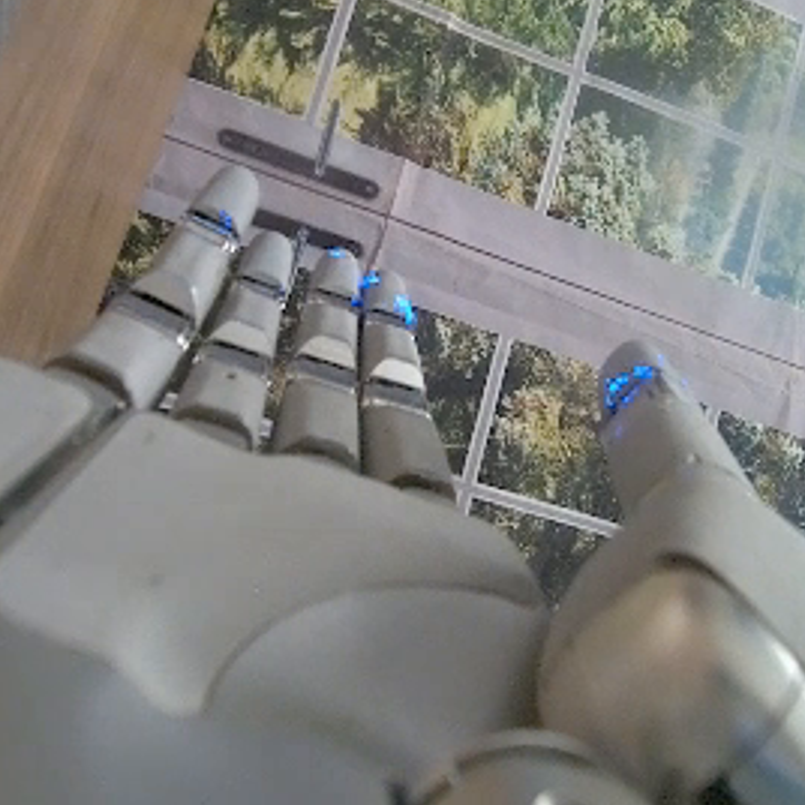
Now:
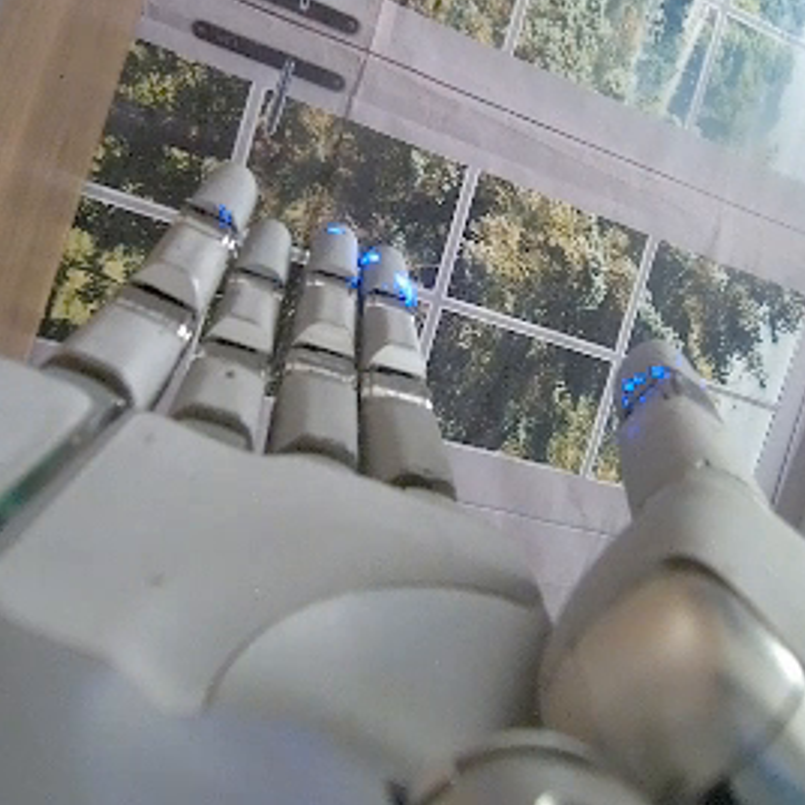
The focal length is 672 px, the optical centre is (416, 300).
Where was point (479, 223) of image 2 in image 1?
[512, 397]
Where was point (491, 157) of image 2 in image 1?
[525, 324]
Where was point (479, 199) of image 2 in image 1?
[512, 371]
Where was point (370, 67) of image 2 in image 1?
[391, 233]
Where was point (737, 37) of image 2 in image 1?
[794, 187]
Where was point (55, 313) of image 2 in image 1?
hidden
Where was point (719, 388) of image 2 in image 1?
hidden
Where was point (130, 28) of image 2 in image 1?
[133, 200]
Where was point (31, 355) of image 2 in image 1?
hidden
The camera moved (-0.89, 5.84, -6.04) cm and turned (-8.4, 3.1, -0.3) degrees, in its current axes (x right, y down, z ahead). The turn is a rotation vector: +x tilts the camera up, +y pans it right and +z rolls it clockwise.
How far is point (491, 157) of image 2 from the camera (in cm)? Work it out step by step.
Same point in image 1: (525, 324)
Lens distortion: small, but non-square pixels can throw off triangulation
Depth: about 60.6 cm
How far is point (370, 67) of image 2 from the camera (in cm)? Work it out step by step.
Same point in image 1: (391, 233)
Lens distortion: small, but non-square pixels can throw off triangulation
Depth: about 56.9 cm
